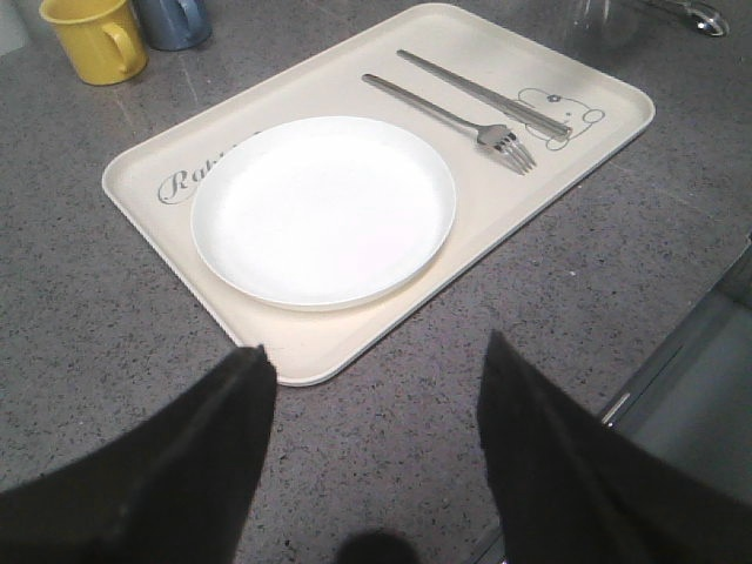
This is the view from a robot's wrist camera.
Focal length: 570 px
**After mirroring the image top-to-bottom, is the fork located at <497, 135> on the right or left side?**
right

**Which side edge of the image, right or left, would the fork located at <497, 135> reach first if pushed sideways along the shortest route out?**
right

